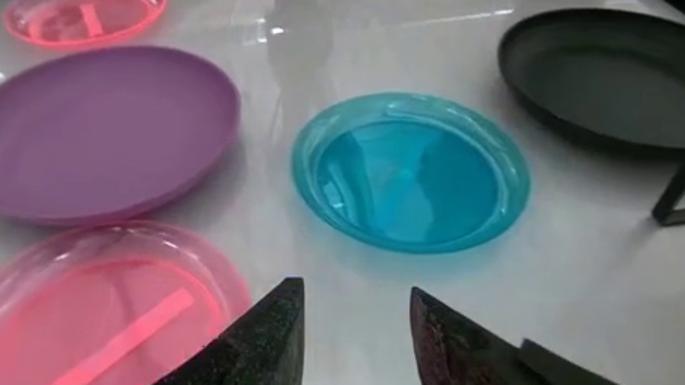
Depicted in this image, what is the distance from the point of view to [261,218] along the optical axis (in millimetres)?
307

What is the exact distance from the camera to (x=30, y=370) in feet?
0.751

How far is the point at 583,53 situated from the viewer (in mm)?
445

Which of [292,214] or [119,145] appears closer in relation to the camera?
[292,214]

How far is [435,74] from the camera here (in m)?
0.428

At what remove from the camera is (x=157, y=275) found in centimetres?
27.2

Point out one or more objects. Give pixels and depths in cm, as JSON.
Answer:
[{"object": "black plate", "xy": [616, 72], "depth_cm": 42.9}]

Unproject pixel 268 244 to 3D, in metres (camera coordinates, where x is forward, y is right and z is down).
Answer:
(0.294, -0.045, 0.032)

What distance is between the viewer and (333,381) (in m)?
0.236

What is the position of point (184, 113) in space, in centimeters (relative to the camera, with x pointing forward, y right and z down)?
(36.8, -12.1, -6.0)

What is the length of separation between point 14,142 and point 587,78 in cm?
44.9

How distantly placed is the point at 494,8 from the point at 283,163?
309mm

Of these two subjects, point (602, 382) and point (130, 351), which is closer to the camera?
point (602, 382)

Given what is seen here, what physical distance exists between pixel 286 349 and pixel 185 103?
1.093 feet

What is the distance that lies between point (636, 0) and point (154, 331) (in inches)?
22.07

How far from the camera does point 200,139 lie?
34.7 cm

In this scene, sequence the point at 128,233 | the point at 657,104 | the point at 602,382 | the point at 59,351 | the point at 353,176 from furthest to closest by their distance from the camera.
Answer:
the point at 657,104, the point at 353,176, the point at 128,233, the point at 59,351, the point at 602,382

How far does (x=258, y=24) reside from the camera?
0.484m
